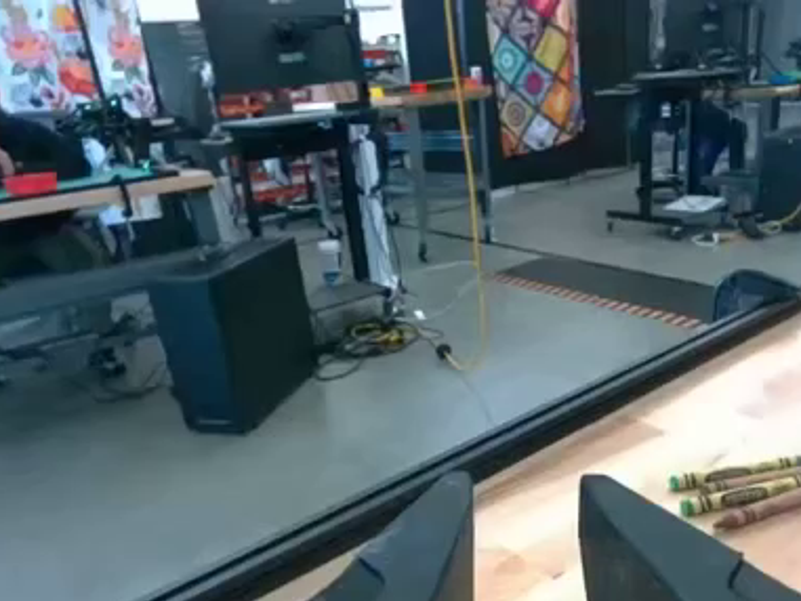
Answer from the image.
Input: If the gripper travels 10 centimetres the way it's pointing, do its fingertips stop short of the point level with the green-tipped yellow-green crayon @ <686, 482>?
Output: Yes.
Input: Based on this photo, does the green-tipped yellow-green crayon @ <686, 482> appear left of the end effector?
Output: No.
